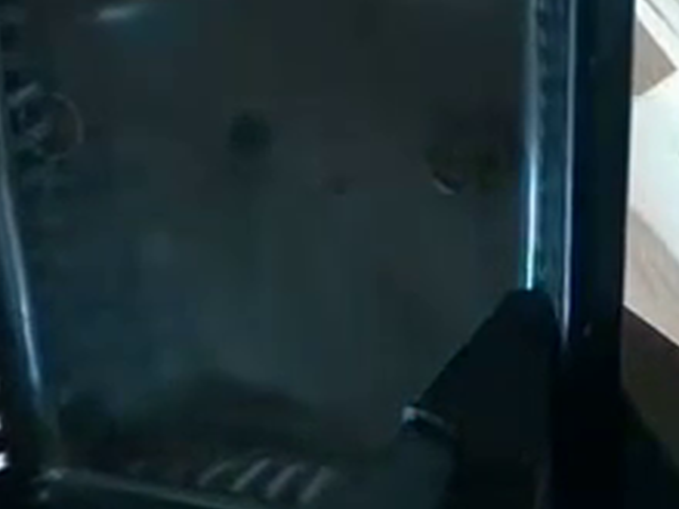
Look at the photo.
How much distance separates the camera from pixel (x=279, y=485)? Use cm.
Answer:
21 cm
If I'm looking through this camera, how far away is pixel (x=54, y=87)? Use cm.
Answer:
21 cm
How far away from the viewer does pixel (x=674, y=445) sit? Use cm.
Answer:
7 cm
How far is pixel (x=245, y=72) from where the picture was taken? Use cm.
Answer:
19 cm
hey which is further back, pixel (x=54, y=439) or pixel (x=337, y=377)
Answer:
pixel (x=54, y=439)
